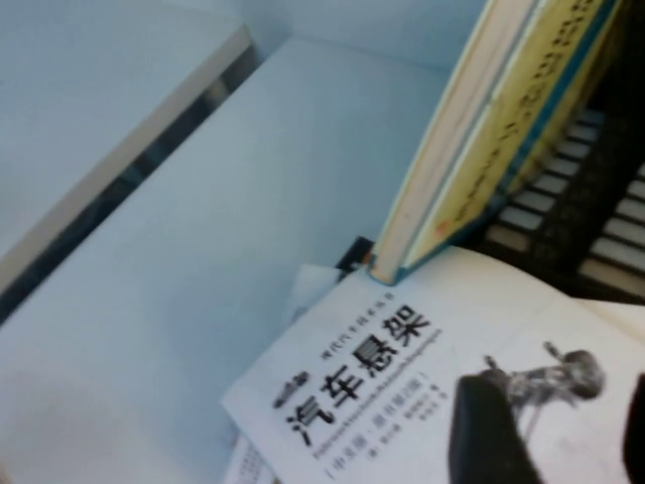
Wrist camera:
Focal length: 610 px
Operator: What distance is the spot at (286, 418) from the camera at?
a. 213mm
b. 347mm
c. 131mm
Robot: b. 347mm
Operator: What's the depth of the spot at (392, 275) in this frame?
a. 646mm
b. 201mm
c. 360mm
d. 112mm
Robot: c. 360mm
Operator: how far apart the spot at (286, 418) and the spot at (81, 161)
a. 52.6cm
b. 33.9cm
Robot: a. 52.6cm
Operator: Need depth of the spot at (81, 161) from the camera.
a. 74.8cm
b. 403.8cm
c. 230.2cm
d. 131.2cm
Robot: a. 74.8cm
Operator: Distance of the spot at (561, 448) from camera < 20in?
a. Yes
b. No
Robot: a. Yes
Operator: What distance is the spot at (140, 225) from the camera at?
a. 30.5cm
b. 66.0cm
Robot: b. 66.0cm
